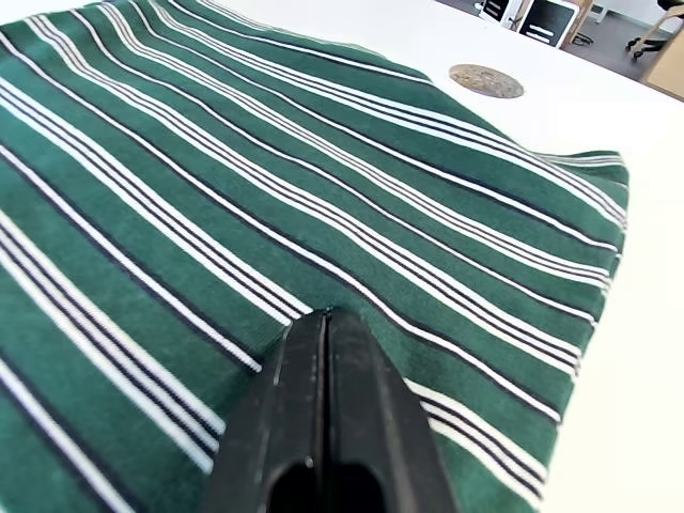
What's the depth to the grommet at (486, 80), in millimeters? 266 millimeters.
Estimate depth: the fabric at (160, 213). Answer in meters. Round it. 0.12 meters.
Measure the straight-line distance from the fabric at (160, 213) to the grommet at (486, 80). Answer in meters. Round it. 0.27 meters.
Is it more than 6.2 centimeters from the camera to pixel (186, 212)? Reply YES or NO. YES.
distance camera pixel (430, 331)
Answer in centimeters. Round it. 10 centimeters.
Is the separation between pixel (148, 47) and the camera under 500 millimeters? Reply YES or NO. YES.
